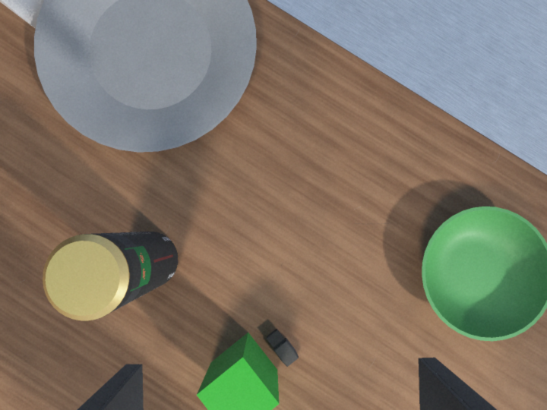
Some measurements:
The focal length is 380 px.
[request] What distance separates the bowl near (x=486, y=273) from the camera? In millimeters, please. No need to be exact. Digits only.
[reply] 362
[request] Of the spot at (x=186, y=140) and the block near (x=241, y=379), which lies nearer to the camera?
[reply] block near (x=241, y=379)
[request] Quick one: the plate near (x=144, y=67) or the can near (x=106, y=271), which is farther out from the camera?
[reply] plate
